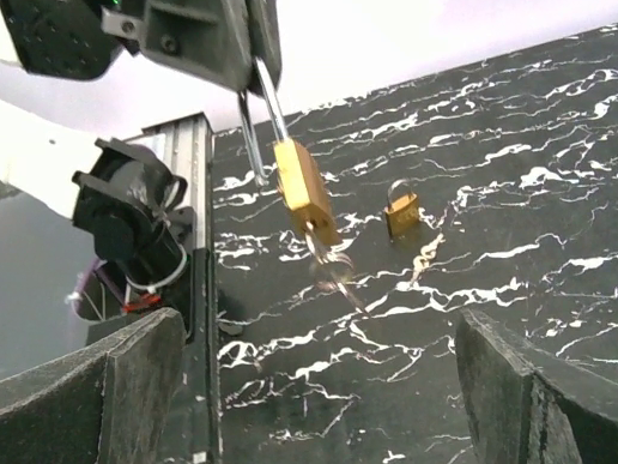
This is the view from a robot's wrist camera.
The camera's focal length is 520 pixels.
For alignment with the smaller padlock at (403,214), the direction of travel is right.
